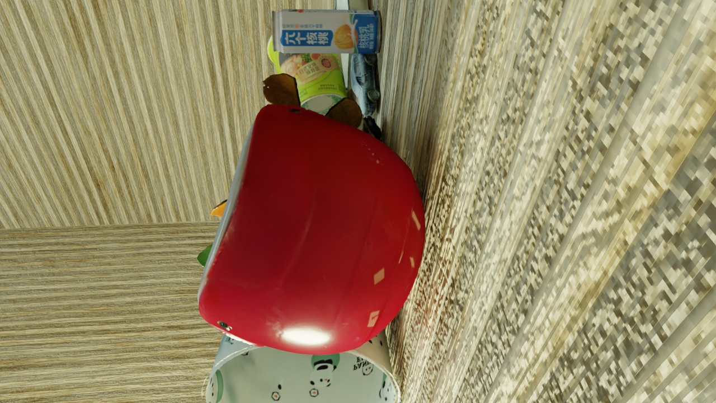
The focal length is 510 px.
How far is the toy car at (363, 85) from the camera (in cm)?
68.3
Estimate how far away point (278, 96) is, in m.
0.528
